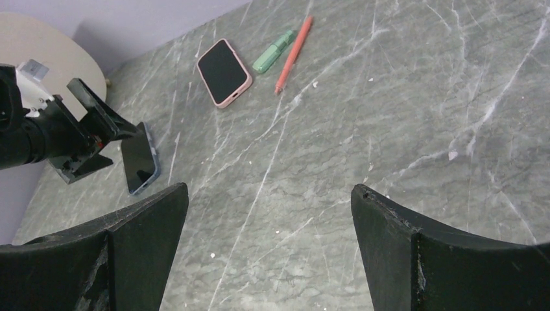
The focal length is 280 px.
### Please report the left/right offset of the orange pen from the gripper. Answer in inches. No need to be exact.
right 2

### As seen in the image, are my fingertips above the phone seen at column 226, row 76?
nope

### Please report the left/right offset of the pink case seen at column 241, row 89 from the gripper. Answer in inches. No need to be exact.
left 2

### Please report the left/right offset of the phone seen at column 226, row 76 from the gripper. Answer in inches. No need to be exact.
left 3

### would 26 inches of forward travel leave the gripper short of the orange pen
nope

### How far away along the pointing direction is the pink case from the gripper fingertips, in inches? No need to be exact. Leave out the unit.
11

